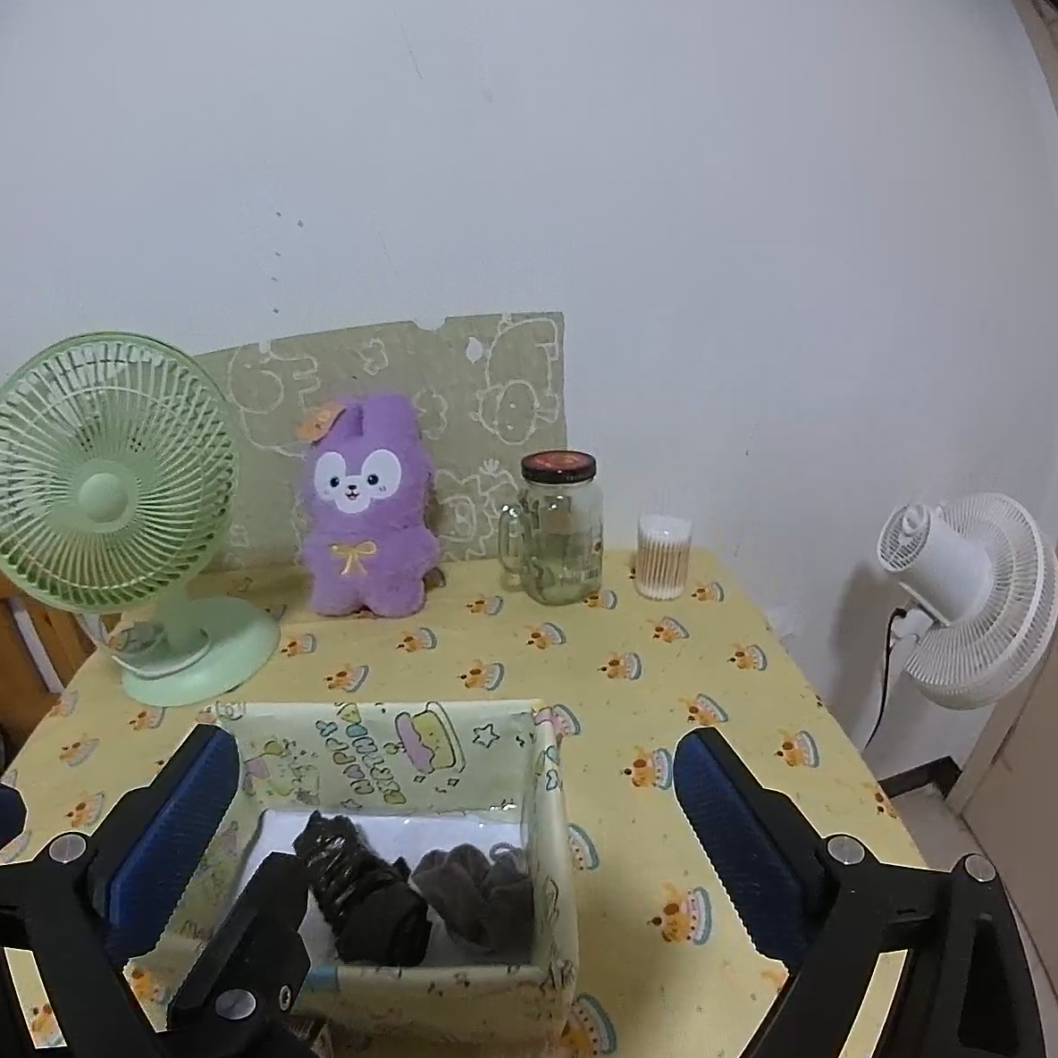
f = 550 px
(1) Is the purple plush bunny narrower than 0.27 m or not? Return a boolean.
Solution: True
(2) Does the yellow patterned fabric basket near column 554, row 824 lie farther from the camera than the cotton swab tub near column 663, row 558, or closer to it?
Solution: closer
(3) For the purple plush bunny, the stationary target, which direction must the yellow patterned fabric basket near column 554, row 824 be moved horizontally in the image?
Solution: left
(4) Does the cotton swab tub near column 663, row 558 lie farther from the camera than the black crinkly roll, or closer to it?
Solution: farther
(5) Thinking about the cotton swab tub near column 663, row 558, would the green desk fan need to go farther away from the camera or closer to the camera to end up in the same spot?
Solution: farther
(6) Measured against the purple plush bunny, does the green desk fan sit left or right in the frame?
Solution: left
